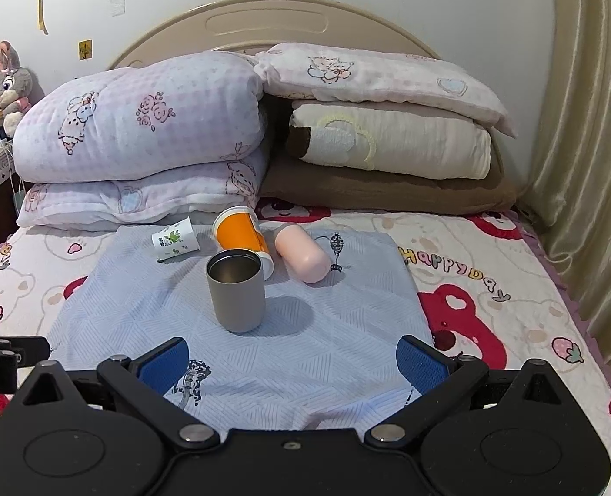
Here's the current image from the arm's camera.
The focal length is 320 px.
The grey cup at x=236, y=293 vs the spot at x=74, y=495: is the first one farther from the camera? -> Yes
Find a pink cup and give the pixel. -> x=302, y=256
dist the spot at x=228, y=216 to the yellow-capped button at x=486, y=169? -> There isn't a yellow-capped button in this view.
What's the distance to the spot at x=370, y=31 from the camera position? -> 33.8 inches
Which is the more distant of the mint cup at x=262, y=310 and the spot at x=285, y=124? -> This image doesn't seem to have a mint cup in it.
The spot at x=349, y=164 — depth? -> 28.0 inches
